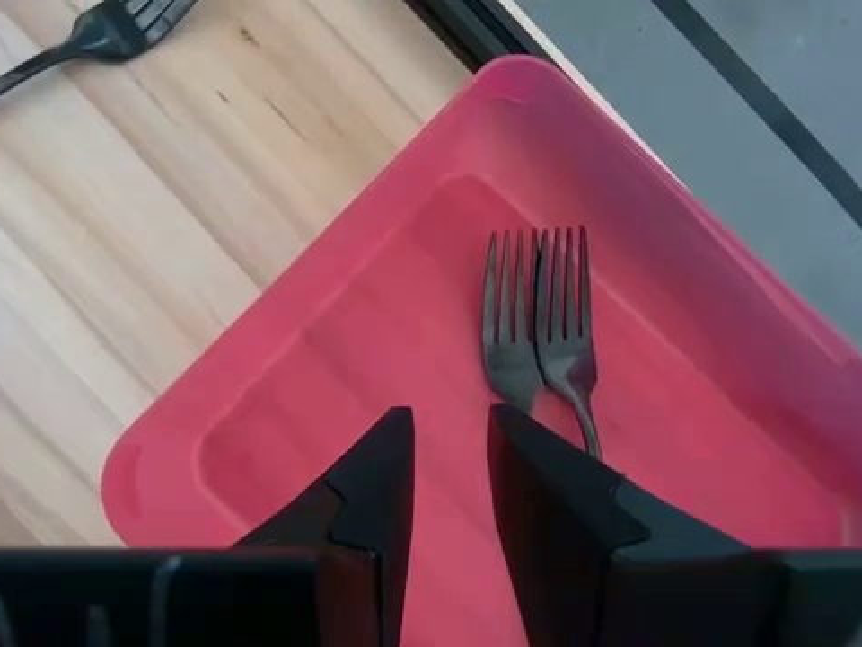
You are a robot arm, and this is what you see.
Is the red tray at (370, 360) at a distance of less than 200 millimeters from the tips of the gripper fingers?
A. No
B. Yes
B.
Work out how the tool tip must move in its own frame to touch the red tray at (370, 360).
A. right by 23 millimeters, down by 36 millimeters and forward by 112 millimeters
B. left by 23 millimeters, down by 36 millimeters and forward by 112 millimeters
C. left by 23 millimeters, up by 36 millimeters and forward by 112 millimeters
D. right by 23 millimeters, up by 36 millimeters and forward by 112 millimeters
B.
